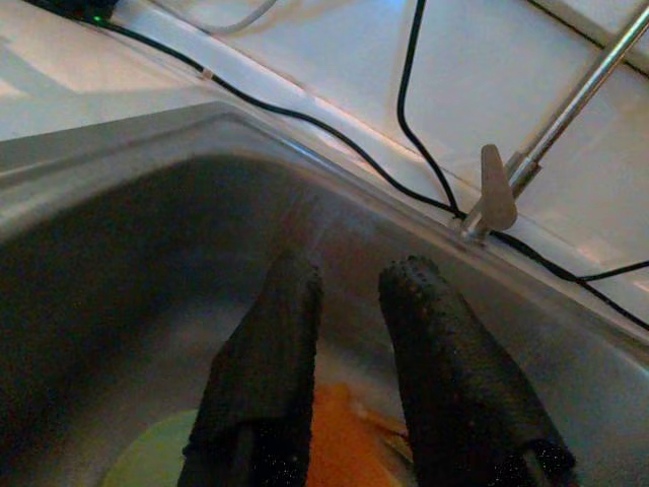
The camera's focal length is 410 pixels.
In the real scene, pixel x=573, y=188 and pixel x=342, y=103 are separated by 10.1 inches, point to point.
The depth of pixel x=450, y=247 is 14.0 inches.
Between pixel x=561, y=87 and pixel x=305, y=427, the one that comes first in depth is pixel x=305, y=427.
The nearer to the camera, of pixel x=342, y=103 and pixel x=204, y=124, is pixel x=204, y=124.
The camera sees pixel x=611, y=400 at a depth of 14.1 inches.
